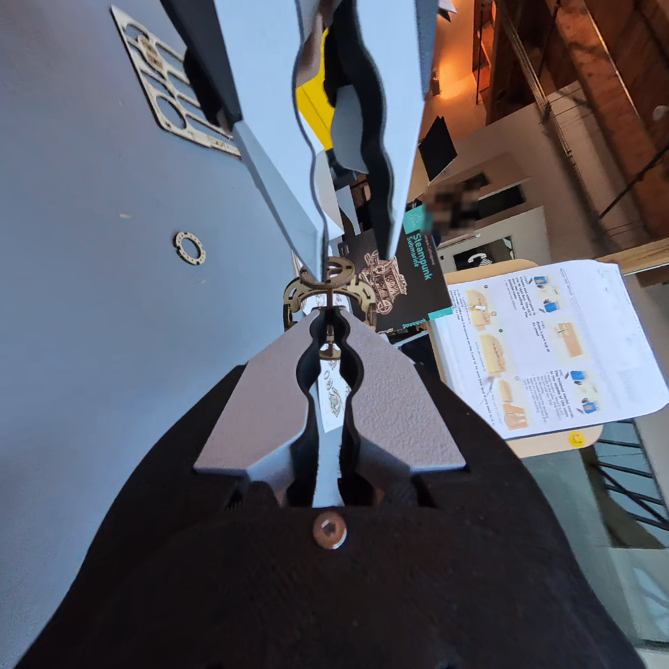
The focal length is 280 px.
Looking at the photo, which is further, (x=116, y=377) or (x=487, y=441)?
(x=116, y=377)

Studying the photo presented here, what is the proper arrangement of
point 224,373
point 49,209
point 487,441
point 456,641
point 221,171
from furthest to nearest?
1. point 221,171
2. point 224,373
3. point 49,209
4. point 487,441
5. point 456,641

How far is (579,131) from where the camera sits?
12.922 ft

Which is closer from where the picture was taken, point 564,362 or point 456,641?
point 456,641

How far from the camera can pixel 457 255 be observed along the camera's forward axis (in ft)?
14.042

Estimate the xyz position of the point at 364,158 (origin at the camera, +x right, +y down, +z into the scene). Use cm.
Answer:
(1.3, -7.9, 12.5)

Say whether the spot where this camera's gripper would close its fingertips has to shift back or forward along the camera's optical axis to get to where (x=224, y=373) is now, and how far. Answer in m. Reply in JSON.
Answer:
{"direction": "forward", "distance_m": 0.064}

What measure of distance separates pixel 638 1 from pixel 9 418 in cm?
545.1

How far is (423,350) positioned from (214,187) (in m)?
1.292

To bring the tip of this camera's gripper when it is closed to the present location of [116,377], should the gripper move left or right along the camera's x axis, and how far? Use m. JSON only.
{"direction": "left", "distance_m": 0.115}

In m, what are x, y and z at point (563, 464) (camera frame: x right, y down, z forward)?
(2.839, 1.608, 3.478)

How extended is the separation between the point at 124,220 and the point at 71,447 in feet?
0.441

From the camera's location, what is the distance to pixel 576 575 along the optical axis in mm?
48

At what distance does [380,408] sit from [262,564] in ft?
0.147

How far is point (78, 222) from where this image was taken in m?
0.154

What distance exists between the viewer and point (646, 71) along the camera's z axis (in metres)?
3.008

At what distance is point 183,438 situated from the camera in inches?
2.79

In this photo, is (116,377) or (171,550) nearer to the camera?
(171,550)

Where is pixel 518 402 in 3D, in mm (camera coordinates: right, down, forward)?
(314, 116, 479)

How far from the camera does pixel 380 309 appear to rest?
0.508 meters

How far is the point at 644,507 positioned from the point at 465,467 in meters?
5.052

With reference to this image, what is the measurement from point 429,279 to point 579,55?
215.11 inches

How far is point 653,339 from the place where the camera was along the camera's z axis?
121.52 inches

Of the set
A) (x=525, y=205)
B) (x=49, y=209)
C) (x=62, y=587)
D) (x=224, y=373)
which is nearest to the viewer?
(x=62, y=587)

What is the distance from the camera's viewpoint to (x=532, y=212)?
149.80 inches

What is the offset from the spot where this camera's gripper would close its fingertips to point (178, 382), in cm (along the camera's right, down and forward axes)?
(-9.9, 4.4, 2.8)

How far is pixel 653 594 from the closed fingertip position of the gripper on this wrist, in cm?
520.8
